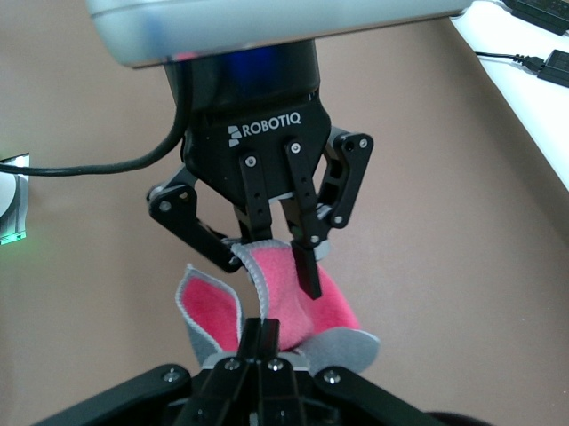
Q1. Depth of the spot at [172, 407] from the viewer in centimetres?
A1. Roughly 10 cm.

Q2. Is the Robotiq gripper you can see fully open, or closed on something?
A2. Closed on the cloth

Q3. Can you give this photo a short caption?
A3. Two robot grippers handling a pink cloth

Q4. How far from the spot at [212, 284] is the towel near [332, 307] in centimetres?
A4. Approximately 7 cm.

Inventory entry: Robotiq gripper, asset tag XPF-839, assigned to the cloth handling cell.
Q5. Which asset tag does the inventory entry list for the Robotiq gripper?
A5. The inventory entry lists the asset tag as XPF-839.

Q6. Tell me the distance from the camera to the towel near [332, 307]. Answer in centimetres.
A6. 20 cm or so.

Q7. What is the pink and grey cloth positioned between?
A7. Two black robot grippers

